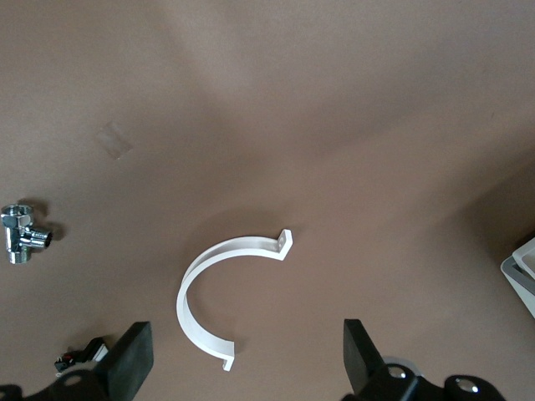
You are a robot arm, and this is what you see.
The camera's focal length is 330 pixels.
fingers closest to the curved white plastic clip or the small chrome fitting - the curved white plastic clip
